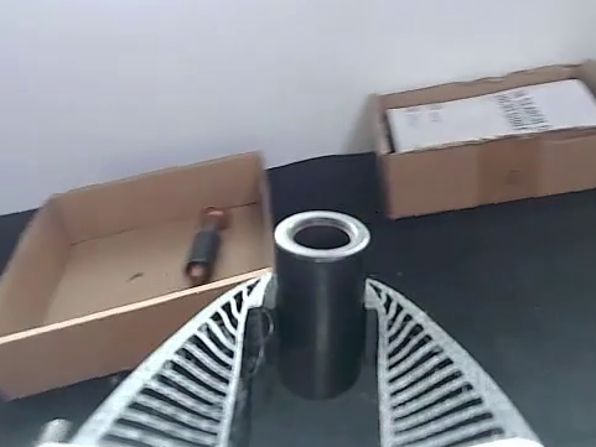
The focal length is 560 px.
What distance is the upright sleeve at (319, 331) from the camera at? Answer in a sentence.
From where the picture was taken, the upright sleeve at (319, 331) is about 116mm away.
Point (433, 140) from the upright sleeve at (319, 331), distance? Answer in a sentence.
Measured point to point, point (433, 140) and the upright sleeve at (319, 331) are 292mm apart.
Between point (532, 52) and point (547, 308), what's closest to the camera? Answer in a sentence.
Of the two, point (532, 52) and point (547, 308), the one nearest the camera is point (547, 308).
Tell me the distance between point (532, 52) and point (547, 308). Answer in a sentence.
From point (532, 52) to point (547, 308) it is 220mm.
